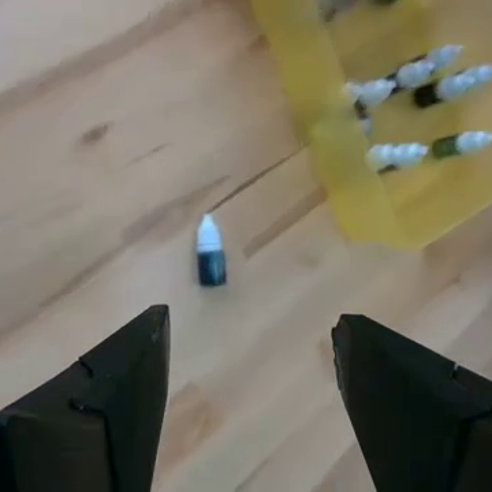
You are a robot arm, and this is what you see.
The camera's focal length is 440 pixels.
To nudge the small bottle at pixel (466, 142) with the gripper, which way should the gripper head, right or left, from the camera's view?
A) left B) right
Answer: B
If the small bottle at pixel (466, 142) were slid sideways to the nearer side edge of the photo, which edge would it reach, left or right?
A) right B) left
Answer: A
